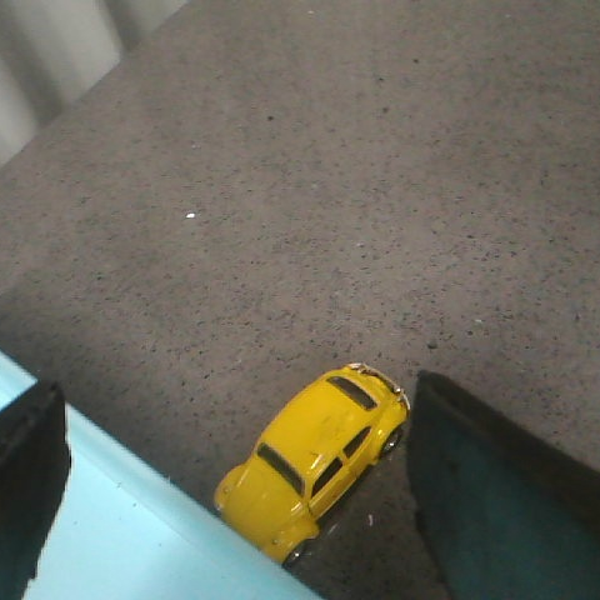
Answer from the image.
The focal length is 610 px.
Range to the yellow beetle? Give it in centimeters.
28.1
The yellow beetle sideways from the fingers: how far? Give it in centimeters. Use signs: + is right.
+4.8
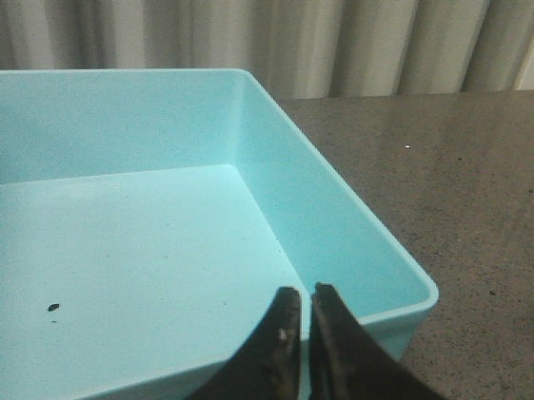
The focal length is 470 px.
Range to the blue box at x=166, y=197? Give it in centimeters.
41.3
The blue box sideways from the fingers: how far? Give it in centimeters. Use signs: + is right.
-11.8
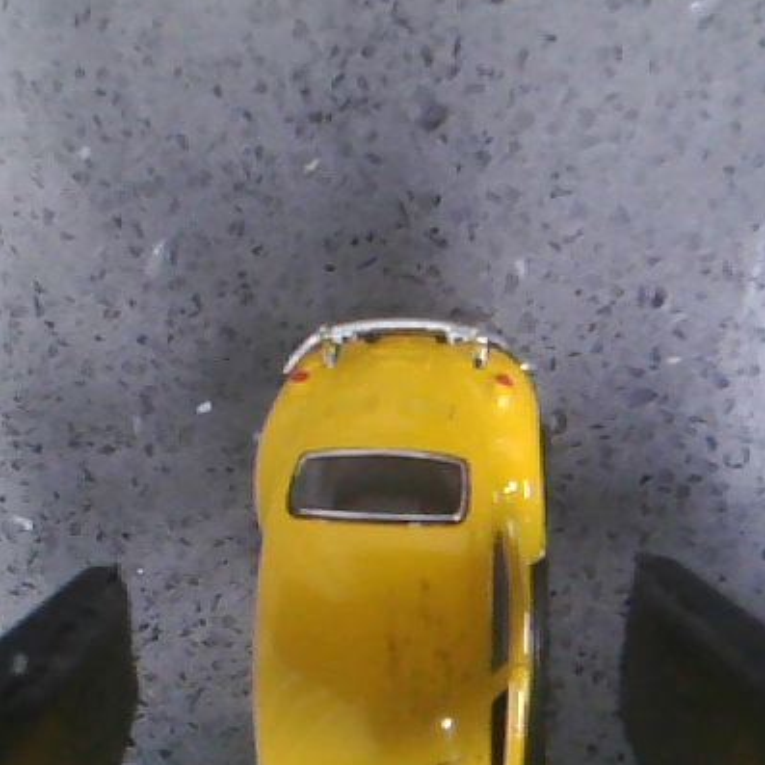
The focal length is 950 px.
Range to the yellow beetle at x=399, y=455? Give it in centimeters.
13.4
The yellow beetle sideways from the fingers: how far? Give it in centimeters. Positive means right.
+0.5
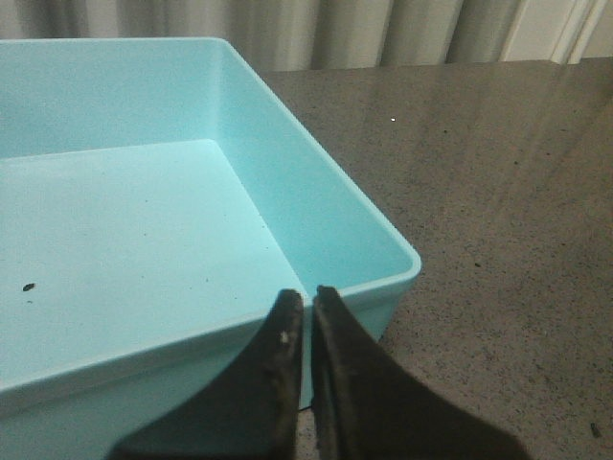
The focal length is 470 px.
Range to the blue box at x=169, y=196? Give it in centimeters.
38.4
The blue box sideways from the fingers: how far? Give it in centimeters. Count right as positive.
-10.8
